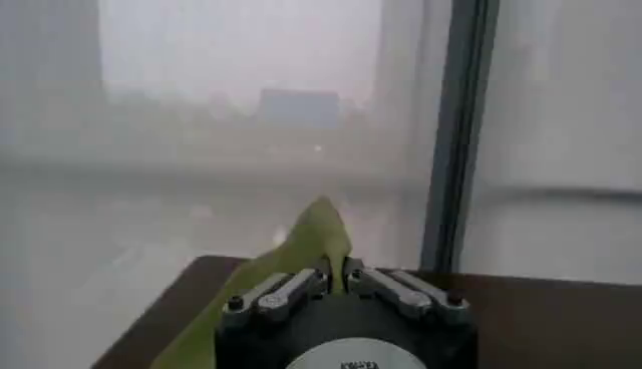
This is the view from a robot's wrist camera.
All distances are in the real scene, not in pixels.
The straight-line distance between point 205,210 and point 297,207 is 0.185 m.
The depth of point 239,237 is 0.673 m.
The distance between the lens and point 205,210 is 0.660 m.
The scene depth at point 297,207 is 0.651 m.
